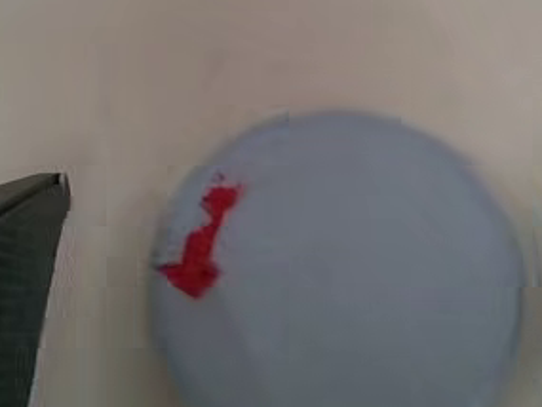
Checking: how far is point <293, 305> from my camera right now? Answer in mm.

94 mm.

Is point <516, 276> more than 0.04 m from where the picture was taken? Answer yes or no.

Yes.

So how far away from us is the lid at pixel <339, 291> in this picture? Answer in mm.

95 mm.

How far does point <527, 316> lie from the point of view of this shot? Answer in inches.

3.8 in.

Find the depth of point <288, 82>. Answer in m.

0.118 m.

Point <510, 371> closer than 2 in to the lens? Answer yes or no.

No.

